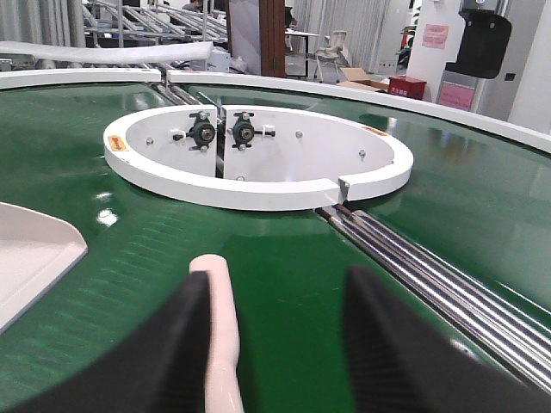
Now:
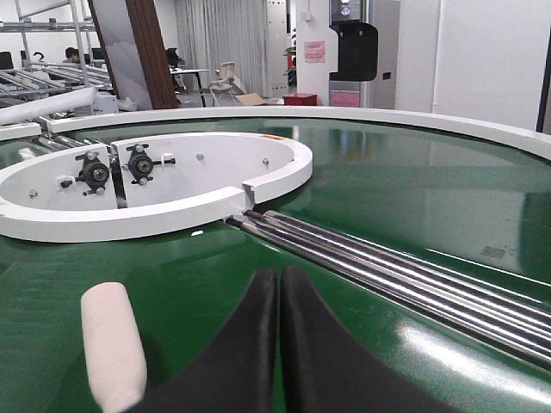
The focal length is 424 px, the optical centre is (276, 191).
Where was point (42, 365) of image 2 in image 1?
[148, 309]
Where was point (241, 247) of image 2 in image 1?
[325, 241]
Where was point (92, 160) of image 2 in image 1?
[203, 120]
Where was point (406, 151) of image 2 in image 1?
[514, 174]
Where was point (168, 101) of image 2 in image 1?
[276, 68]
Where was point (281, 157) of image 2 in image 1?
[380, 154]
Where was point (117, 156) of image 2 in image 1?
[224, 119]
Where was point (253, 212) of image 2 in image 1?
[342, 207]
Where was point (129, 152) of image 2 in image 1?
[236, 118]
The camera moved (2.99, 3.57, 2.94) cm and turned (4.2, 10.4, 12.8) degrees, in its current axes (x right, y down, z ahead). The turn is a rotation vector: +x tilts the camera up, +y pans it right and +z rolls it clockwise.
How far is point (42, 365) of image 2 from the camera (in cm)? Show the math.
Match in image 1: (148, 309)
Lens distortion: small
With the camera's turn undone = (148, 309) rotated by (-4.2, -10.4, -12.8) degrees = (91, 390)
Parallax in x = 91 - 42 = 49 px
Pixels from centre = 91 - 276 = -185 px
Depth = (focal length * move right - pixels from centre * move ahead) / parallax = (424 * 2.99 - (-185) * 2.94) / 49 = (1267.76 - (-543.9)) / 49 = 1811.66 / 49 = 37.0 cm
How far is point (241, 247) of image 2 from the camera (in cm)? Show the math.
Match in image 1: (325, 241)
Lens distortion: small
With the camera's turn undone = (325, 241) rotated by (-4.2, -10.4, -12.8) degrees = (262, 269)
Parallax in y = 269 - 247 = 22 px
Pixels from centre = 269 - 191 = 78 px
Depth = (focal length * move down - pixels from centre * move ahead) / parallax = (424 * 3.57 - 78 * 2.94) / 22 = (1513.68 - 229.32) / 22 = 1284.36 / 22 = 58.4 cm
